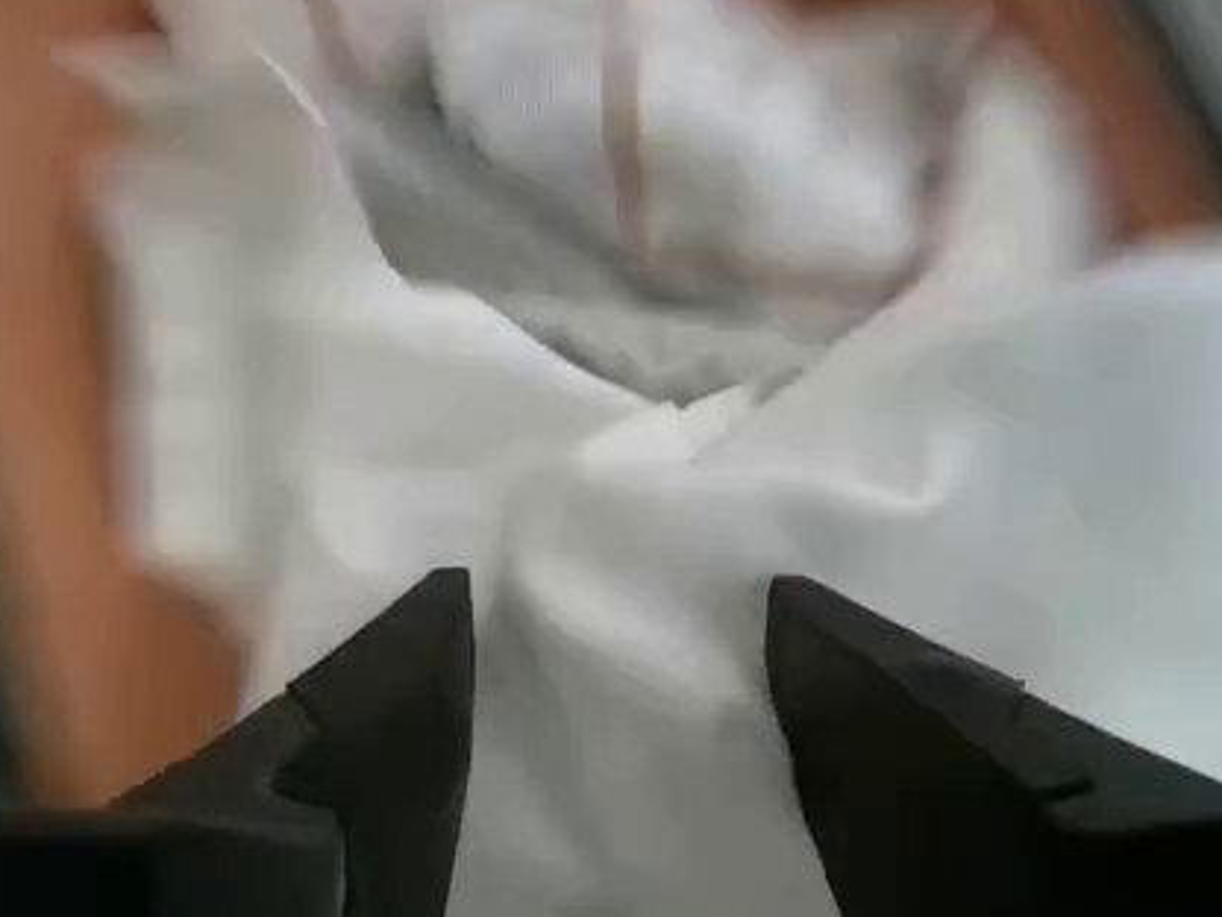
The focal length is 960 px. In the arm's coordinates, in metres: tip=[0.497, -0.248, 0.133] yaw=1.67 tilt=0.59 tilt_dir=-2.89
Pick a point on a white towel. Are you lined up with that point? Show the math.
White towel: pixel (615, 606)
Spot straight below the gripper: (625, 610)
Error right in the image ~ -0.001 m
Error up in the image ~ 0.001 m
Image right, in the arm's axes = (cos(yaw), sin(yaw)) = (cos(1.67), sin(1.67)) = (-0.099, 0.995)
Image up, in the arm's axes = (-sin(yaw), cos(yaw)) = (-0.995, -0.099)
Move = error right * image right + error up * image up = -0.001 * (-0.099, 0.995) + 0.001 * (-0.995, -0.099) = (-0.001, -0.001) m
New position = tip + move = (0.497, -0.248) + (-0.001, -0.001) = (0.496, -0.249) m
Length of the move = sqrt((-0.001)**2 + (-0.001)**2) = 0.001 m
Lined up (within 0.02 m)? 0.001 < 0.02, so yes
